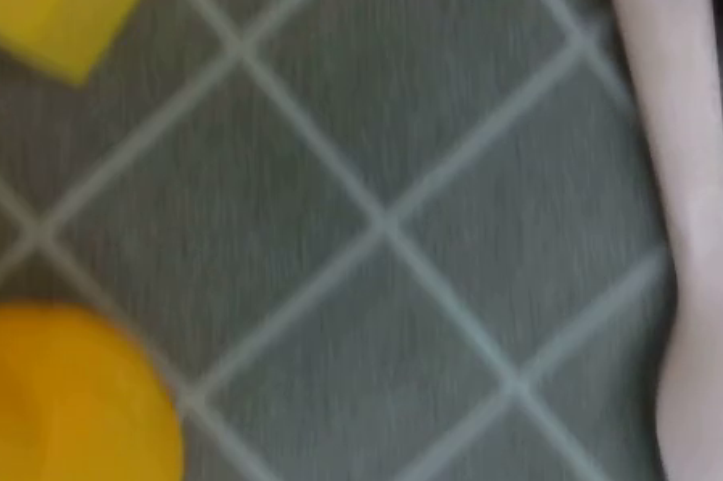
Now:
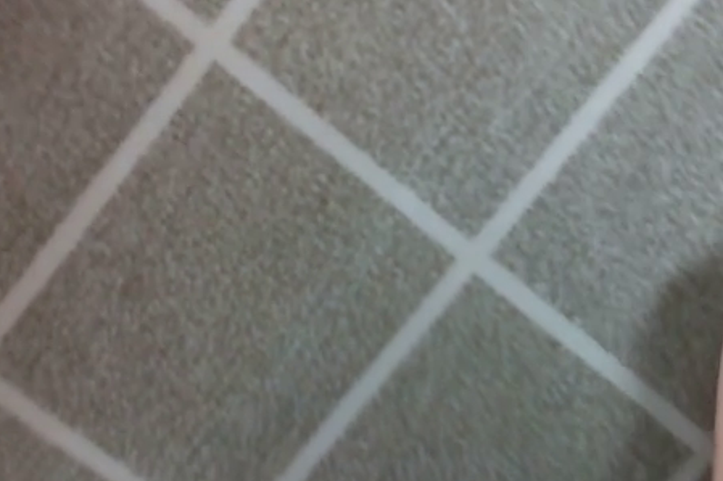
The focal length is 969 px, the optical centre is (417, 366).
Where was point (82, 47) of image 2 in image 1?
out of view
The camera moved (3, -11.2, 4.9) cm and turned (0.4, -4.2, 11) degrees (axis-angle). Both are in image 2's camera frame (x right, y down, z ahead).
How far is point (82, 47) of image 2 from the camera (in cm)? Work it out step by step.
Match in image 1: out of view, so can't triangulate
Depth: about 12.0 cm
